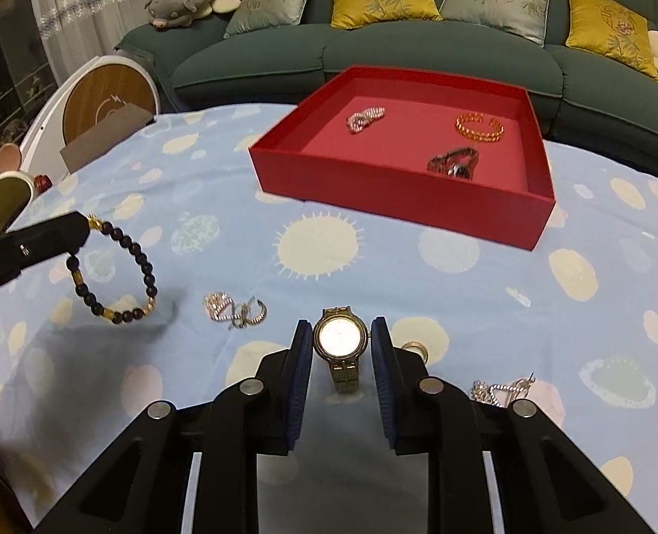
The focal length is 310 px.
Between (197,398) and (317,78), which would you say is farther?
(317,78)

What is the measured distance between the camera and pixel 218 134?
387mm

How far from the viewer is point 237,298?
21.1 centimetres

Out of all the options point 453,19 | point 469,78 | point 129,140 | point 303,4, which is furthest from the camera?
point 303,4

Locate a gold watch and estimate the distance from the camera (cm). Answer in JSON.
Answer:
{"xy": [341, 337], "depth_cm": 12.1}

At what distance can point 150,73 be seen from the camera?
98.8 cm

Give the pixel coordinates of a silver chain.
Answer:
(502, 391)

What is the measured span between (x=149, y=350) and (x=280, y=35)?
1133 mm

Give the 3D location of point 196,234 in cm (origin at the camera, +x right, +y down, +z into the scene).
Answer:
(-11.9, -2.7, 26.0)

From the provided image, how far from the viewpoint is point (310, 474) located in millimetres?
134

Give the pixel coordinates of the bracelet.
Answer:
(133, 250)

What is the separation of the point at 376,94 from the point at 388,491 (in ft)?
1.43

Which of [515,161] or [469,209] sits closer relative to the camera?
[469,209]

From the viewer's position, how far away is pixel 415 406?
0.249ft

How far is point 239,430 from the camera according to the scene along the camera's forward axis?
0.213ft

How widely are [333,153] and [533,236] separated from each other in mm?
209

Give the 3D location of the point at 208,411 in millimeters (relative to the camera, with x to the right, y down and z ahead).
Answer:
(-34, 41, 77)

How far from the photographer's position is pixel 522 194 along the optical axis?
0.544 feet

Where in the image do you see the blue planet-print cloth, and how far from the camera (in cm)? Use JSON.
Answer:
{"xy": [239, 202], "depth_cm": 27.8}

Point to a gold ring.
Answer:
(416, 346)

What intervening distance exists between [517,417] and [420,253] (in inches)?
6.22

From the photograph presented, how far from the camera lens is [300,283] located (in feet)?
0.69
